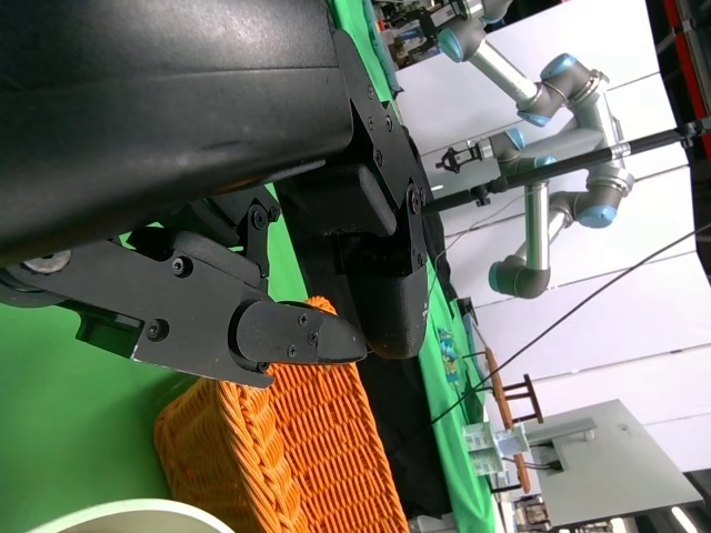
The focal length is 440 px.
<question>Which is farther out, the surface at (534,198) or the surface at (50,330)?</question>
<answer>The surface at (534,198)</answer>
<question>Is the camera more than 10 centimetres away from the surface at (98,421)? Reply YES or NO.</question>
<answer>YES</answer>
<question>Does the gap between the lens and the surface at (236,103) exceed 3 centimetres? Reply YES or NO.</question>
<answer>YES</answer>
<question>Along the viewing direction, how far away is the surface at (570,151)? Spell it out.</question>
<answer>One hundred forty-six centimetres</answer>
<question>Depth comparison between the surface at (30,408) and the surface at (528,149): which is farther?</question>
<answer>The surface at (528,149)</answer>
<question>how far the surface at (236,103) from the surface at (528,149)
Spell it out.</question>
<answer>One hundred forty-six centimetres</answer>
